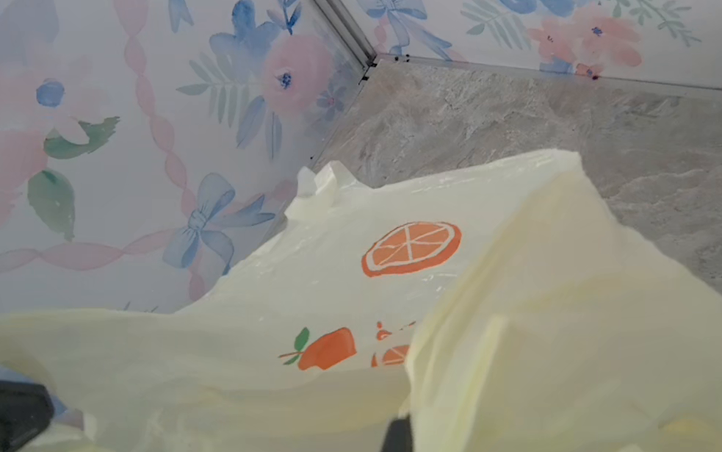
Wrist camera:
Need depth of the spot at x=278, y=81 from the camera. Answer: 31.9 inches.
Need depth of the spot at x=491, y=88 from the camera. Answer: 26.8 inches.
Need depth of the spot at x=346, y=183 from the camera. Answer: 11.8 inches.
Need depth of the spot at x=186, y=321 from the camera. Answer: 10.8 inches.
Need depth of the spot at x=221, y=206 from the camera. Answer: 31.8 inches.
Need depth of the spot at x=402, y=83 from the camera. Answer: 31.2 inches.
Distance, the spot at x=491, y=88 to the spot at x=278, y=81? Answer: 13.7 inches.
